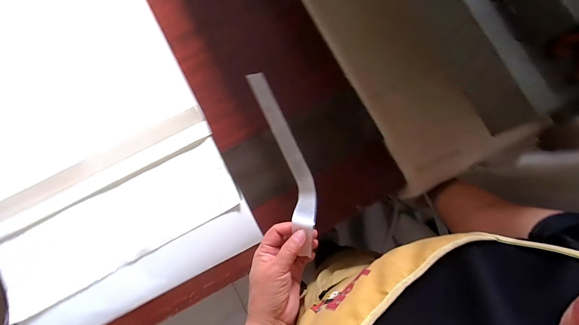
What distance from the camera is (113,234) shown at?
1.705ft

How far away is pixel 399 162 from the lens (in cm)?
55.8

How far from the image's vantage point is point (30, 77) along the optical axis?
59.0 cm

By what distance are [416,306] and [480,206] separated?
284mm

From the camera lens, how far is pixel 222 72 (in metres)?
0.58

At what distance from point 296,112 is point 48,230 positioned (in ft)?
1.68

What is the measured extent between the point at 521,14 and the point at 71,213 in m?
0.75

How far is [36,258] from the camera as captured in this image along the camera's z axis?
0.50 metres

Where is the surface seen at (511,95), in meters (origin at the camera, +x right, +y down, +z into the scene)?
(0.237, -0.072, 0.300)

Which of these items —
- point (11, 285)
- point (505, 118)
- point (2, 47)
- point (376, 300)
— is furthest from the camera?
point (2, 47)

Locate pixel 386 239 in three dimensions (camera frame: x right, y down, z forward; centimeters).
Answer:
(42.9, 34.0, 124.2)

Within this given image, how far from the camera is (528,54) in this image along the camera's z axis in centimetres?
32.1

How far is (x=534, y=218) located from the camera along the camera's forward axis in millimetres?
324

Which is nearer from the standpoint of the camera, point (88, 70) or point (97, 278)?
point (97, 278)

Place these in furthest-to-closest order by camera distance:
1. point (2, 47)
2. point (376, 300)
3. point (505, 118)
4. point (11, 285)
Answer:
point (2, 47) → point (11, 285) → point (505, 118) → point (376, 300)

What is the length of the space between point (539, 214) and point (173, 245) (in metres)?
0.55

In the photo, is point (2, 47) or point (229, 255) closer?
point (229, 255)

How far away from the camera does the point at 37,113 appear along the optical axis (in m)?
0.58

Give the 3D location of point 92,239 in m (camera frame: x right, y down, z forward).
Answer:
(-0.362, 0.142, 0.518)

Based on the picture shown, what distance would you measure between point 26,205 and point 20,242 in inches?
2.61

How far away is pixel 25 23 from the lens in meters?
0.60

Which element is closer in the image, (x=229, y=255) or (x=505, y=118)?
(x=505, y=118)

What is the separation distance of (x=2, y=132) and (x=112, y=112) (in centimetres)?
20.2
